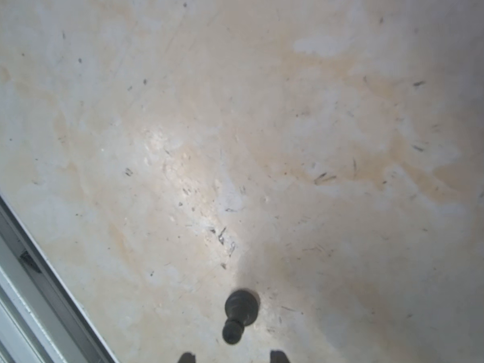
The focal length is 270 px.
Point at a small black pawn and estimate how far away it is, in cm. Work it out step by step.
Location: (242, 306)
Edges: (227, 316), (256, 318)
Apparent span = √((256 - 227)² + (318 - 316)²) = 29 px
Real span ≈ 1.3 cm
Distance = focal length · real span / apparent span = 270 · 1.3 / 29 = 12.1 cm
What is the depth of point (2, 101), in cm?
13.8
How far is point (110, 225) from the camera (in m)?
0.136
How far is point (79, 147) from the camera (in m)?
0.132
